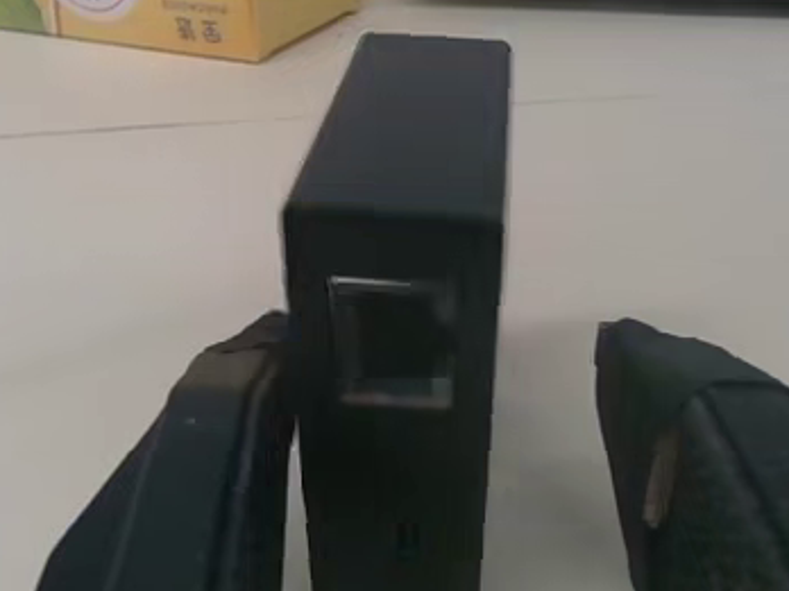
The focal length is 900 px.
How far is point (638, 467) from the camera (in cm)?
8.6
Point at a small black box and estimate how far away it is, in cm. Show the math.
Pixel: (397, 202)
Endpoints: (291, 329), (495, 340)
Apparent span = sqrt((495 - 291)**2 + (340 - 329)**2) = 204 px
Physical span ~ 1.9 cm
Distance from the camera = focal length * physical span / apparent span = 900 * 1.9 / 204 = 8.4 cm
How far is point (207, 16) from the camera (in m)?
0.281
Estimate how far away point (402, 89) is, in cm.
10.3
